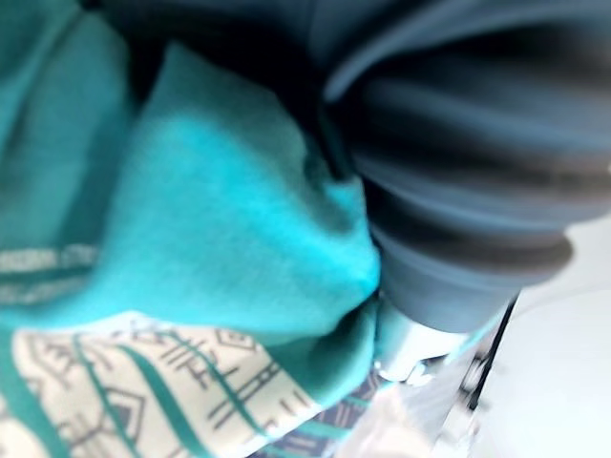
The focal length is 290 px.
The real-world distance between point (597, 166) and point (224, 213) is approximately 13.9 centimetres.
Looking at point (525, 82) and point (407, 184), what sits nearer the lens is point (525, 82).
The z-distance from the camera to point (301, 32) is 7.7 centimetres.
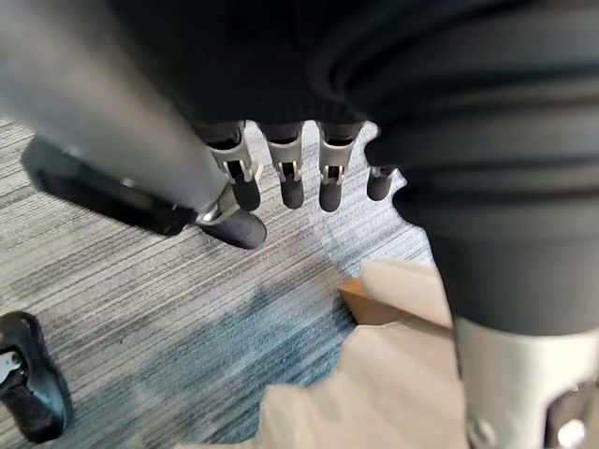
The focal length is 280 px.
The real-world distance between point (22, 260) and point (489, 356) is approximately 64.9 centimetres.
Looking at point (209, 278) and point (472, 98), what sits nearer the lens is point (472, 98).
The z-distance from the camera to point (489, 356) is 6.7 centimetres.
